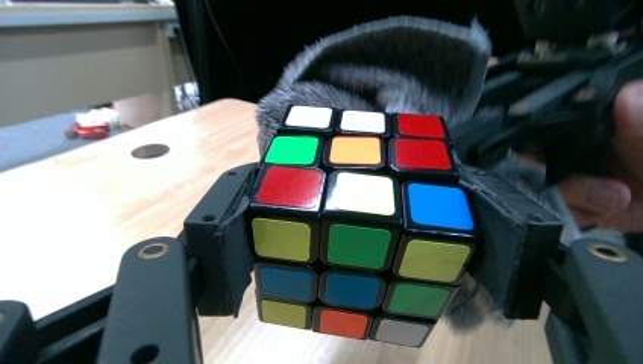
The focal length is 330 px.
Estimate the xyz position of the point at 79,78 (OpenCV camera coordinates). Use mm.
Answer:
(-1060, -457, 1431)

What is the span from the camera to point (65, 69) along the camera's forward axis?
4.508 feet

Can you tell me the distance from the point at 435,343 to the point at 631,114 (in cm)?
17.8

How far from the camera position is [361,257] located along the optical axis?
0.084 m

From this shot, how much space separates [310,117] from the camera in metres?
0.109

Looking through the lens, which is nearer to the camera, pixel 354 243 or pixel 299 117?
pixel 354 243

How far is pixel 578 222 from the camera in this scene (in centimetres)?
18.3

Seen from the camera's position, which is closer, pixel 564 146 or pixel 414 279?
pixel 414 279

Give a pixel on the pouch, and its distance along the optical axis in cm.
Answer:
[395,69], 14.0 cm

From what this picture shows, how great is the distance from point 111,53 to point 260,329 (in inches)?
68.33

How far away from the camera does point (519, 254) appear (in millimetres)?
65

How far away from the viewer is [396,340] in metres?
0.102

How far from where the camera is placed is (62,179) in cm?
37.8

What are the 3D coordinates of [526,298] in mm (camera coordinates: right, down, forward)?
(45, 25, 71)

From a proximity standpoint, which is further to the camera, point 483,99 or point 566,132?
point 483,99

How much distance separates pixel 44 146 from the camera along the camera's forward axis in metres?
1.774

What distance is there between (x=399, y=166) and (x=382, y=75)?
0.065 metres

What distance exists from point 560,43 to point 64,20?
5.646ft
